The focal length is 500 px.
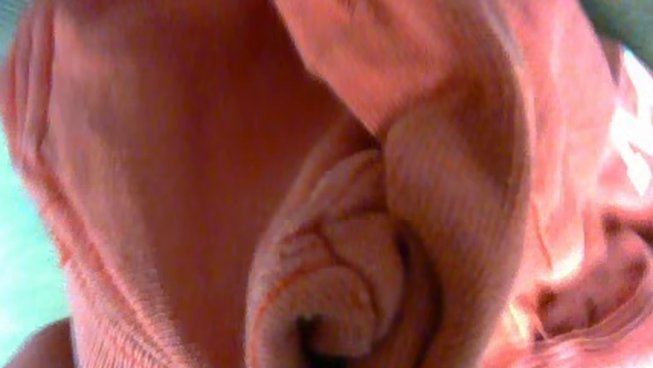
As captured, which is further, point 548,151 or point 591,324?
point 591,324

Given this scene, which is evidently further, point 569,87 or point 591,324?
point 591,324

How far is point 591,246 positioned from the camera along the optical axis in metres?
0.200

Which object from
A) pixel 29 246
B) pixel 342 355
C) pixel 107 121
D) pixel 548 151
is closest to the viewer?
pixel 342 355

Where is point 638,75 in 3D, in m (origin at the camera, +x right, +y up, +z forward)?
(0.114, 0.039, 0.180)

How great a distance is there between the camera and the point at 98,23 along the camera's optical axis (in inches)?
6.00

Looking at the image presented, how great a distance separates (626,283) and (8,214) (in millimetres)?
254

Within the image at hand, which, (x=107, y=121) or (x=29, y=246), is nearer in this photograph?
(x=107, y=121)

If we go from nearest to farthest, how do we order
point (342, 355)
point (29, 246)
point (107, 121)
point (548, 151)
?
point (342, 355) < point (107, 121) < point (548, 151) < point (29, 246)

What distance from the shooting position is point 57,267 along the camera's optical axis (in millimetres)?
203

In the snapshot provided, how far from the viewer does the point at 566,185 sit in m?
0.183

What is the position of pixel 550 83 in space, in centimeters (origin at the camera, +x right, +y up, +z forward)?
(7.4, 3.3, 16.5)

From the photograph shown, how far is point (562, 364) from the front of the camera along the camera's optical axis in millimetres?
210

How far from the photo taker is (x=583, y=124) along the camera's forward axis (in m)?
0.177

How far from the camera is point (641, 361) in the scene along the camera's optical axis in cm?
21.2

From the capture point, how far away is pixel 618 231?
7.95 inches

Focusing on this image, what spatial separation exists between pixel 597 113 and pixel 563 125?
0.017 meters

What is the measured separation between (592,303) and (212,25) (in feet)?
0.618

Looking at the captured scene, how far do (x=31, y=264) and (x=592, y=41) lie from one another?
230mm

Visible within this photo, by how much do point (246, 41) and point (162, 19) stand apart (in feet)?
0.088

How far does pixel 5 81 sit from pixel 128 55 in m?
0.049

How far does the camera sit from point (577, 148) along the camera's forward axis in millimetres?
180

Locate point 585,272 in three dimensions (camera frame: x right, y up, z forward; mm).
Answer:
(109, -37, 205)
